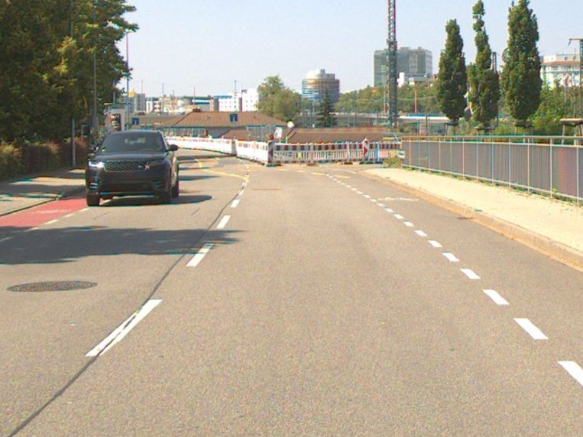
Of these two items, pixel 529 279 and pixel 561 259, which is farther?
pixel 561 259

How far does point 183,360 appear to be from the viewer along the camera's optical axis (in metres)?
8.72

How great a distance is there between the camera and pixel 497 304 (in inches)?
443

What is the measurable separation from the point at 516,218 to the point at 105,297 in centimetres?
1061

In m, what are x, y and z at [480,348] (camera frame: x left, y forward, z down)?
(-1.38, 8.96, 0.90)

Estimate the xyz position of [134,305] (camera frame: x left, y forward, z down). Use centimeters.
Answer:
(139, 1136, 74)

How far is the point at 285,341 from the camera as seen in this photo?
30.6ft

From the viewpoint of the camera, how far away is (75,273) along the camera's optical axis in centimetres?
1436

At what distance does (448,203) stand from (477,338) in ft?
60.9

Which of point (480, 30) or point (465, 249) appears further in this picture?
point (480, 30)

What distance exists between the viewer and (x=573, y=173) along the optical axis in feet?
81.2

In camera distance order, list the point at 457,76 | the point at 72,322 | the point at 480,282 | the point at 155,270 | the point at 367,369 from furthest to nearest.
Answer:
the point at 457,76, the point at 155,270, the point at 480,282, the point at 72,322, the point at 367,369

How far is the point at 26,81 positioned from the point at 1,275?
33.2 metres

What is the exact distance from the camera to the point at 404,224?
70.2 feet

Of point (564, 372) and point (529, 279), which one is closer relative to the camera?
point (564, 372)

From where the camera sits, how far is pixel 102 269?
48.5ft

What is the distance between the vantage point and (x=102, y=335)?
9802mm

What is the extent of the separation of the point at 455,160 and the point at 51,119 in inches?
897

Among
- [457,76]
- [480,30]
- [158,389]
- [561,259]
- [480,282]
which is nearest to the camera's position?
[158,389]

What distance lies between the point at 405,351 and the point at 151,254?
26.0 ft

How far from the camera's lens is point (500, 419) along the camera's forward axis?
6713 mm

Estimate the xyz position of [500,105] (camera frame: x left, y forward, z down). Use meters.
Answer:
(-7.83, 45.81, -4.05)

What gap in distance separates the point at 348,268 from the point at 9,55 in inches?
1328
